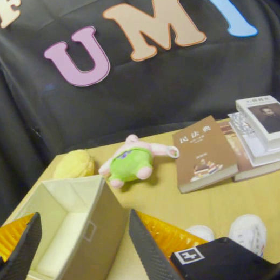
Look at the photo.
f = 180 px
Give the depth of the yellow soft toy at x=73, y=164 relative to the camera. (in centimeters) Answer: Roughly 57.3 centimeters.
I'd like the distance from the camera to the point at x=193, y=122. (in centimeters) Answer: Roughly 83.3 centimeters.
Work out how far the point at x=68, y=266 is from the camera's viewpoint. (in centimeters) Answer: Roughly 16.9 centimeters.
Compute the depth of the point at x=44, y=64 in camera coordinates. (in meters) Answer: Roughly 0.751 meters.
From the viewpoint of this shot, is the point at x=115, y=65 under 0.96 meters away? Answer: Yes.
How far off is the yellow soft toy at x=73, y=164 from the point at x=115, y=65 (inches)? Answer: Roughly 21.0 inches.
